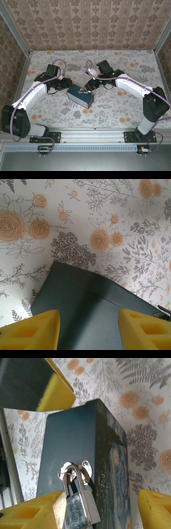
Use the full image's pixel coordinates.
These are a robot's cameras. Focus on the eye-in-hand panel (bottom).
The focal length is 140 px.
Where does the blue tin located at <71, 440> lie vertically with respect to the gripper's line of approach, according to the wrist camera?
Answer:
Up by 10 millimetres.
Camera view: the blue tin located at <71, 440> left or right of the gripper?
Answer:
Left.
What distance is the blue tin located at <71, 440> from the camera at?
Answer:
About 154 millimetres.
